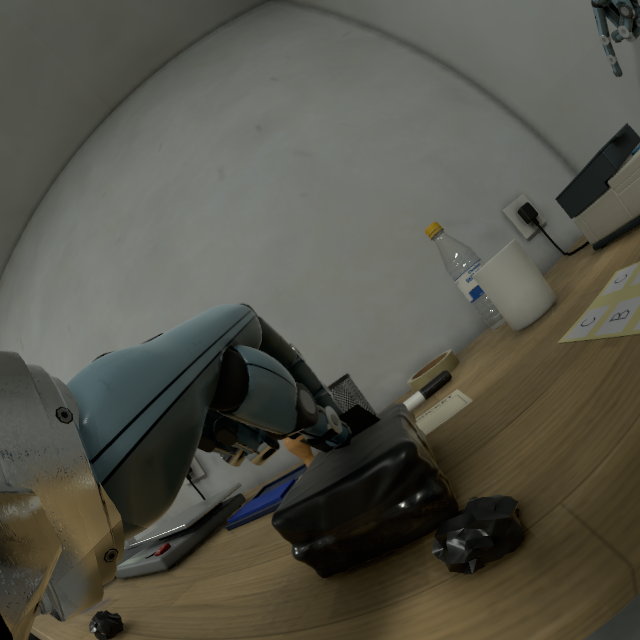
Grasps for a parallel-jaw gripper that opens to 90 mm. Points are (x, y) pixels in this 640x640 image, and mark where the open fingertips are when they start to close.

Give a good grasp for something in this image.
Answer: [[424, 597], [540, 485]]

